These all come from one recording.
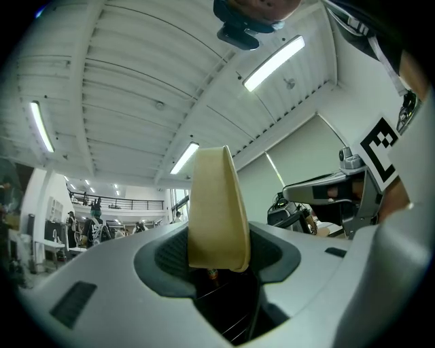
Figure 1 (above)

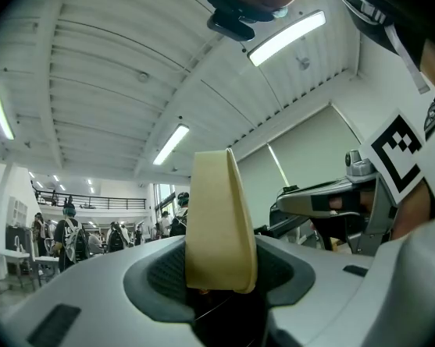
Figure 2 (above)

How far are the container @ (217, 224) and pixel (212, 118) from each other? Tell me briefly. Looks like 244.5 cm.
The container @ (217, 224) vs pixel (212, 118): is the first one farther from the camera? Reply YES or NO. NO
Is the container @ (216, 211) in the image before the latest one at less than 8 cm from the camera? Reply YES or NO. NO
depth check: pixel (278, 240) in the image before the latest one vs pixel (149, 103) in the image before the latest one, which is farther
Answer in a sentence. My answer is pixel (149, 103) in the image before the latest one.
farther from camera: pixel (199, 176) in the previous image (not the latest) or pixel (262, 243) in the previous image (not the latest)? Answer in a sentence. Pixel (199, 176) in the previous image (not the latest) sits farther back.
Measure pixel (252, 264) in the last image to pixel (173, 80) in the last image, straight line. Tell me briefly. Roughly 203.5 cm.
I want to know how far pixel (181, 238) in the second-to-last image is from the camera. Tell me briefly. Close to 8.7 cm.
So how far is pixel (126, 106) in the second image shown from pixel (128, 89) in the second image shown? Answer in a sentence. It's about 27.8 cm.
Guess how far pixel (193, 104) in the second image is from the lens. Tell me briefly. Estimated at 184.6 cm.
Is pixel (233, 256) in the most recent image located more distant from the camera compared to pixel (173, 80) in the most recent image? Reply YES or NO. NO
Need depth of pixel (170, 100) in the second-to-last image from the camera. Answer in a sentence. Its depth is about 141.7 cm.
